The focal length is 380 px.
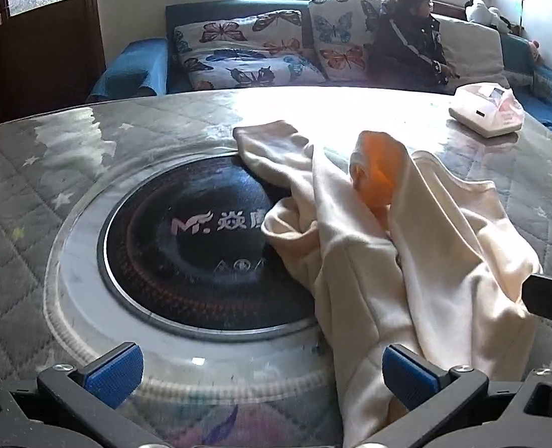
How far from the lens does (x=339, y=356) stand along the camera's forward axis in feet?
0.622

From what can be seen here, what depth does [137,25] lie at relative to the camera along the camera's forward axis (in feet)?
5.363

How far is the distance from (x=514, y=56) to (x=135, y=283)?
2557 millimetres

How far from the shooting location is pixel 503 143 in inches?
18.61

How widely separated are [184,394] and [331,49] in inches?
70.65

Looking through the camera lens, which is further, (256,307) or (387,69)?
(387,69)

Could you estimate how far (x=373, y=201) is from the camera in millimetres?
261

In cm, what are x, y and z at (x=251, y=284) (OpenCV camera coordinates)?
(-1.7, 4.2, 25.6)

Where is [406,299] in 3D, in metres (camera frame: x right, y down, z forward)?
(0.074, 0.041, 0.199)

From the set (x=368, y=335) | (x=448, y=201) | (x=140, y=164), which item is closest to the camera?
(x=368, y=335)

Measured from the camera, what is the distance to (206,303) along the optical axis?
0.796 ft

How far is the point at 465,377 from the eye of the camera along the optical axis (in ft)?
0.276

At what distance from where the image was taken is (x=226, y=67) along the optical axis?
148.9cm

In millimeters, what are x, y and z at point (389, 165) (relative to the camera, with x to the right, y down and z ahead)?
(82, -43, 259)

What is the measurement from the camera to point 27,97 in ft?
5.955

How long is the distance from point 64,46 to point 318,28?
4.597 ft

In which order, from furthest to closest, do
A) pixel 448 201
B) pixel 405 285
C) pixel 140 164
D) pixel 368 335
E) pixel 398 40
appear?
pixel 398 40
pixel 140 164
pixel 448 201
pixel 405 285
pixel 368 335

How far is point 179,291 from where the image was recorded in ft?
0.823

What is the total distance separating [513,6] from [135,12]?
2.643 meters

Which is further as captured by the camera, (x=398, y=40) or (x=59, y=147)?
(x=398, y=40)

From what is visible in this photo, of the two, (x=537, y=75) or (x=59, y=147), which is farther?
(x=537, y=75)

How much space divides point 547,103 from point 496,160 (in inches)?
83.24

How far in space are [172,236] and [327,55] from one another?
165.4 cm
